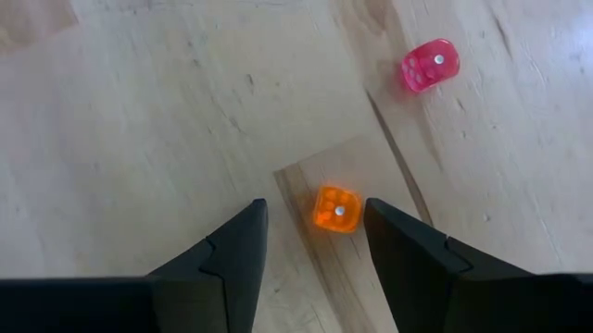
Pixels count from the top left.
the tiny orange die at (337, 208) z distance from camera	4.2 inches.
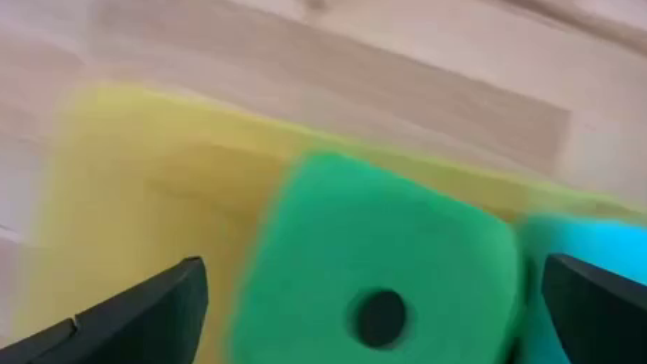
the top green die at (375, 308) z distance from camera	5.0 inches.
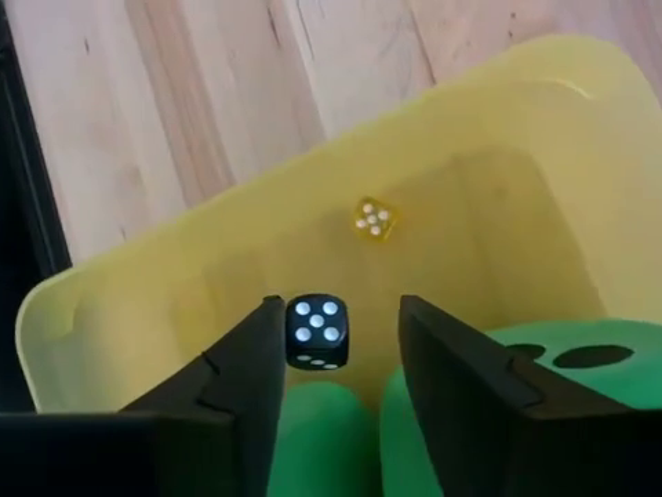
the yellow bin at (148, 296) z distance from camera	8.1 inches.
